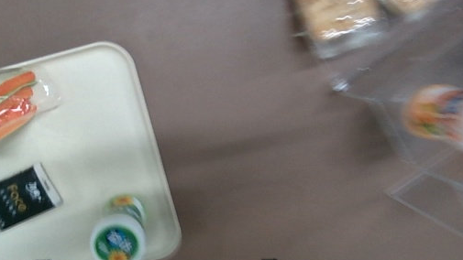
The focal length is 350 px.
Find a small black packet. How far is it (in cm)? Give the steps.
Location: (19, 197)
Edges: (10, 177), (29, 217)
Apparent size = sqrt((29 - 10)**2 + (217 - 177)**2) = 44 px
Physical size ~ 5.1 cm
Depth = focal length * physical size / apparent size = 350 * 5.1 / 44 = 40.6 cm
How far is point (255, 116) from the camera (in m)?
0.419
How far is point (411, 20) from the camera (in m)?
0.401
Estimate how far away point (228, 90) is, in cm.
41.1
